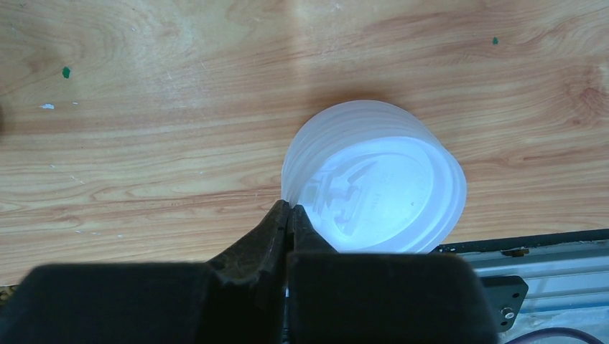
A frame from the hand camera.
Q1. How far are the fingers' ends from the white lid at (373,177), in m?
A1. About 0.043 m.

